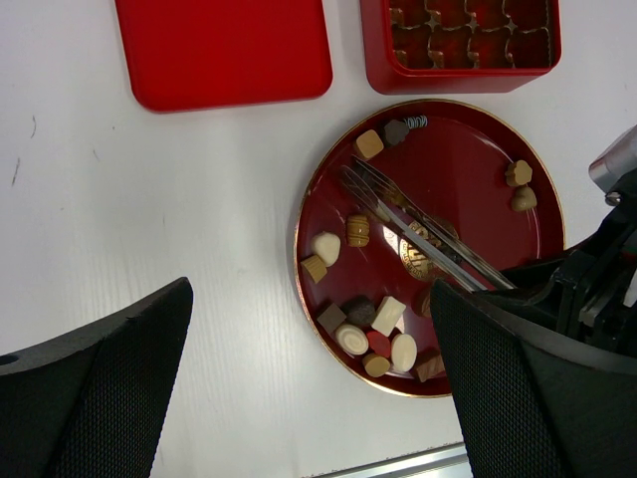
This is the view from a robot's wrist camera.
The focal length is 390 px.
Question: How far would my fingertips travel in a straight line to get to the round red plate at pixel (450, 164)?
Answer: 31.9 centimeters

